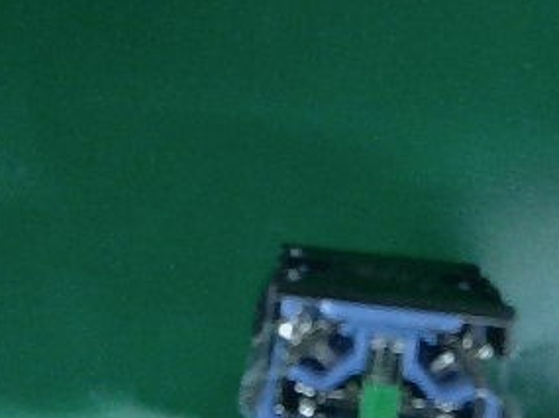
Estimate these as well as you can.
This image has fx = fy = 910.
Prompt: Need depth of the point at (206, 340) from the camera.
Response: Looks like 173 mm.

Prompt: What's the distance to the point at (461, 112) from the camera position?
Response: Estimated at 166 mm.

Prompt: The point at (308, 228) is how far from the camera?
Response: Close to 169 mm.

Prompt: Is the point at (361, 311) at a shallower depth than the point at (230, 191)? Yes or no?
Response: Yes.

Prompt: I'd like the distance from the camera to the point at (465, 103).
Response: 165 mm from the camera.

Prompt: Camera distance of the point at (481, 101)?
Response: Close to 165 mm.

